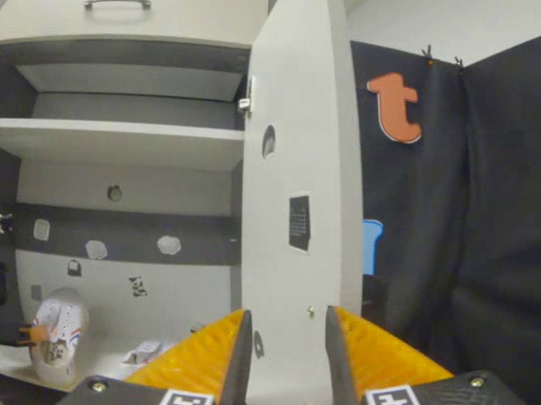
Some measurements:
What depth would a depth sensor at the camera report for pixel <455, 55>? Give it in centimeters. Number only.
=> 111.3
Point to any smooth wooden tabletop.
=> no smooth wooden tabletop visible
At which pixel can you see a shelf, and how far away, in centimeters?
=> <98, 139>, 45.9 cm
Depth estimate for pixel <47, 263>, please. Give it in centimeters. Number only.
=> 59.2
